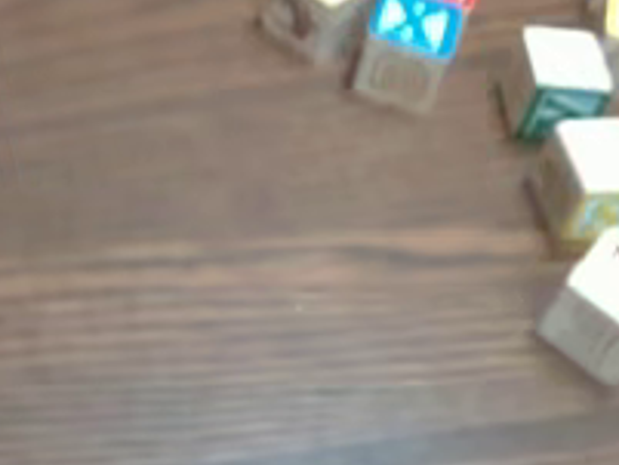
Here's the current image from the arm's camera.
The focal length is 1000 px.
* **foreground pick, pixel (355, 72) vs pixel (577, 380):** pixel (577, 380)
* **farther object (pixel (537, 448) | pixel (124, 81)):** pixel (124, 81)
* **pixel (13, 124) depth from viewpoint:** 32.9 centimetres
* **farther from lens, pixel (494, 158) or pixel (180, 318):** pixel (494, 158)
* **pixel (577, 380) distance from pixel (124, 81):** 18.1 centimetres
